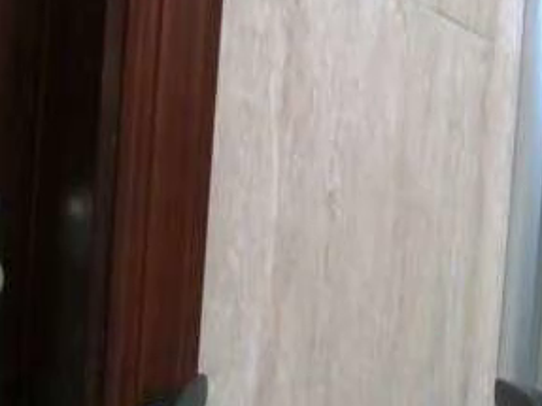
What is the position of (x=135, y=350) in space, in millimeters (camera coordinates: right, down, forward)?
(-89, 73, 418)

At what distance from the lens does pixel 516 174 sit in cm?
76.9

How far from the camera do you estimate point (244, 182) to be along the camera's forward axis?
48.5cm

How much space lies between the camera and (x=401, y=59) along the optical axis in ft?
1.972

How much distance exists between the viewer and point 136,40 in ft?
1.344

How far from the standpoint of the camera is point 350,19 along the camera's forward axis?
1.802ft

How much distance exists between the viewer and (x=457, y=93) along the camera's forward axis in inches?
26.53

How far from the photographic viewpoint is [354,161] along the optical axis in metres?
0.567

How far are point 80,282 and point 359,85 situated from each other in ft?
0.908

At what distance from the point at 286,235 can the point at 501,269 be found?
0.380m

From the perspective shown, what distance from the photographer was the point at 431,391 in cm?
68.2

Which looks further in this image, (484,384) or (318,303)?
(484,384)

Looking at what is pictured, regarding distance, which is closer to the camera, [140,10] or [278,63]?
[140,10]

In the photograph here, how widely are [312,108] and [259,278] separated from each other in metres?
0.118

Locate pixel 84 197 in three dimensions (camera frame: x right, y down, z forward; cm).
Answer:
(-12.6, -0.3, 43.0)

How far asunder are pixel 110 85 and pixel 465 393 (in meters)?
0.522

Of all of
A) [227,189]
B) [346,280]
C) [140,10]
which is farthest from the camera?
[346,280]

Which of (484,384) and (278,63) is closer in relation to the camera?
(278,63)

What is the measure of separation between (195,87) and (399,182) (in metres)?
0.262

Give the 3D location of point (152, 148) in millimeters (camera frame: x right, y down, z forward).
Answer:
(-78, -27, 415)

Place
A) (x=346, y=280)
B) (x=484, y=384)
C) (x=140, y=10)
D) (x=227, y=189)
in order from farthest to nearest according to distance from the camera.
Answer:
1. (x=484, y=384)
2. (x=346, y=280)
3. (x=227, y=189)
4. (x=140, y=10)

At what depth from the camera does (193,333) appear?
17.22 inches

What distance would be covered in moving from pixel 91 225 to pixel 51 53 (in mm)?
105
